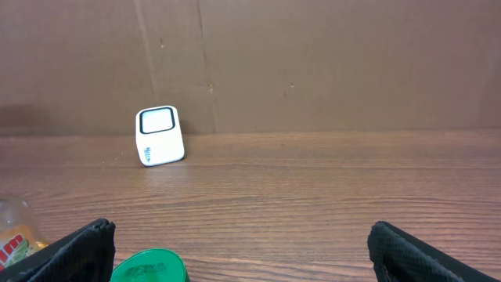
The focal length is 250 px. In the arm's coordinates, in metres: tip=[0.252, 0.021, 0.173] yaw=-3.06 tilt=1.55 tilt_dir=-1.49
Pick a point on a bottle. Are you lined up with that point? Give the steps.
Bottle: pixel (16, 239)
Going straight down, the gripper lands: below the image
Error right in the image ≈ -0.212 m
Error up in the image ≈ 0.091 m
Image right, in the arm's axes = (cos(yaw), sin(yaw)) = (cos(-3.06), sin(-3.06)) = (-0.997, -0.082)
Image up, in the arm's axes = (-sin(yaw), cos(yaw)) = (0.082, -0.997)
Move = error right · image right + error up · image up = -0.212 · (-0.997, -0.082) + 0.091 · (0.082, -0.997) = (0.219, -0.073) m
Goal = tip + move = (0.252, 0.021) + (0.219, -0.073) = (0.471, -0.052) m
Distance to move = √(0.219² + (-0.073)²) = 0.231 m
Lined up (within 0.02 m)? 0.231 ≥ 0.02, so no
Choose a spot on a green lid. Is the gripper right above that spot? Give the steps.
Green lid: pixel (149, 266)
Going straight down, the gripper lands: below the image
Error right in the image ≈ -0.090 m
Error up in the image ≈ 0.071 m
Image right, in the arm's axes = (cos(yaw), sin(yaw)) = (cos(-3.06), sin(-3.06)) = (-0.997, -0.082)
Image up, in the arm's axes = (-sin(yaw), cos(yaw)) = (0.082, -0.997)
Move = error right · image right + error up · image up = -0.090 · (-0.997, -0.082) + 0.071 · (0.082, -0.997) = (0.096, -0.063) m
Goal = tip + move = (0.252, 0.021) + (0.096, -0.063) = (0.348, -0.042) m
Distance to move = √(0.096² + (-0.063)²) = 0.115 m
Lined up (within 0.02 m)? 0.115 ≥ 0.02, so no
